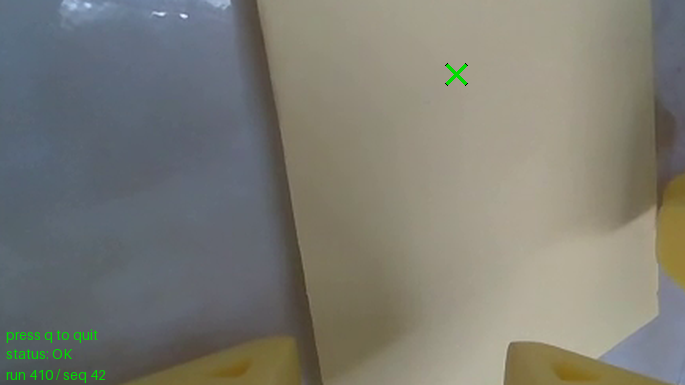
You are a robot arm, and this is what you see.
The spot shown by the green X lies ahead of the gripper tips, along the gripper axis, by 1.4 in.
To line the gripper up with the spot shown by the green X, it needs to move 0.4 in to the right.
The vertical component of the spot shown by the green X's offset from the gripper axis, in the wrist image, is 1.3 in up.
